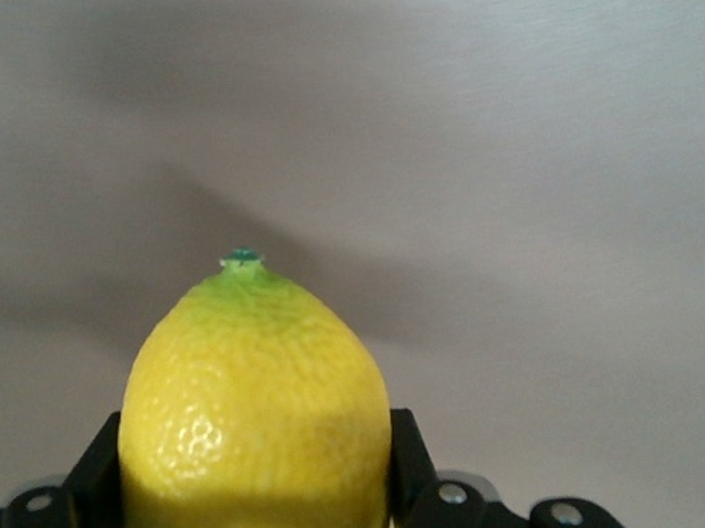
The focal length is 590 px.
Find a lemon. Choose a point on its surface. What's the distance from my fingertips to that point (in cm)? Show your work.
Where the fingertips would meet: at (262, 431), depth ≈ 16.4 cm
Lemon: at (255, 431), depth ≈ 11.6 cm
Ahead = object depth − fingertip depth = 11.6 − 16.4 = -4.8 cm
Right of the fingertips ≈ 0.2 cm
Down from the fingertips ≈ -1.7 cm
Distance = √(ahead² + right² + down²) = √((-4.8)² + 0.2² + (-1.7)²) = 5.1 cm
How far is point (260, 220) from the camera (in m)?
0.204
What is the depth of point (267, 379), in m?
0.122
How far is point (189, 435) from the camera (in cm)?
11.8
